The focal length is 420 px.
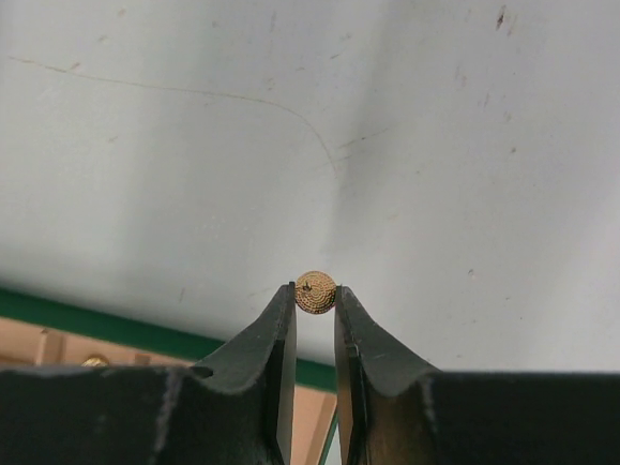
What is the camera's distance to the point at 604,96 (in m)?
0.199

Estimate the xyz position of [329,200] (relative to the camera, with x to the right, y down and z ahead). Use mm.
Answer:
(10, -16, 217)

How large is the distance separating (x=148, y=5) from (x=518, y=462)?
22.8 cm

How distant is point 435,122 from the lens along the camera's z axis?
20.5 centimetres

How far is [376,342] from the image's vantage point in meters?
0.091

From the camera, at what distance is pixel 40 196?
0.731 ft

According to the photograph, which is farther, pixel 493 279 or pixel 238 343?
pixel 493 279

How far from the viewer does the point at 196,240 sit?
22.5 centimetres

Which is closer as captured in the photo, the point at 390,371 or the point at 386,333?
the point at 390,371

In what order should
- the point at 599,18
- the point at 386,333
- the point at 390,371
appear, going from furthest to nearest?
the point at 599,18
the point at 386,333
the point at 390,371

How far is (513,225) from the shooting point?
0.216m

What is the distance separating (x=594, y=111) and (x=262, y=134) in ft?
0.535

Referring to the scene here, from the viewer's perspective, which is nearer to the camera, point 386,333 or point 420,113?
point 386,333

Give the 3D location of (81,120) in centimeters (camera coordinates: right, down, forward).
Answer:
(-11.4, -5.6, 21.3)

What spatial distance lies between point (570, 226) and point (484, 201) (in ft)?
0.158

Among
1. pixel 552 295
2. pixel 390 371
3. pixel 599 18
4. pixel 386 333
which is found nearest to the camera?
pixel 390 371

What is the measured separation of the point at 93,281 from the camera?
0.233 metres

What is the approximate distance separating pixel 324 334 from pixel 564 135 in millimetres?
161

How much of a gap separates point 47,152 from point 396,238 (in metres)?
0.186

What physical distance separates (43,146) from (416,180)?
0.191 metres

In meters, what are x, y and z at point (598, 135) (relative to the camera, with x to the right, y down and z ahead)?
(0.142, -0.048, 0.203)

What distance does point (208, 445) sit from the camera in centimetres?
4.0

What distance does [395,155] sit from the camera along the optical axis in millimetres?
210
